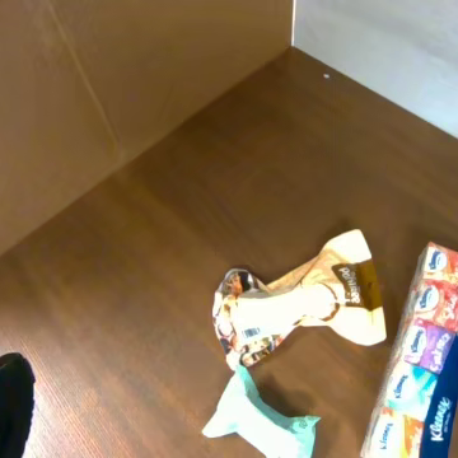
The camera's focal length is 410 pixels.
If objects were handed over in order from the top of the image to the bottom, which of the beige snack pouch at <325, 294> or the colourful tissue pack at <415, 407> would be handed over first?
the beige snack pouch

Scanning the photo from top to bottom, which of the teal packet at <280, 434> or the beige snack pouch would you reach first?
the beige snack pouch

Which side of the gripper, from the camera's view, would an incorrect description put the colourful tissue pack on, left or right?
left

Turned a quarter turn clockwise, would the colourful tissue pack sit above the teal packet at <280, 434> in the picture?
no

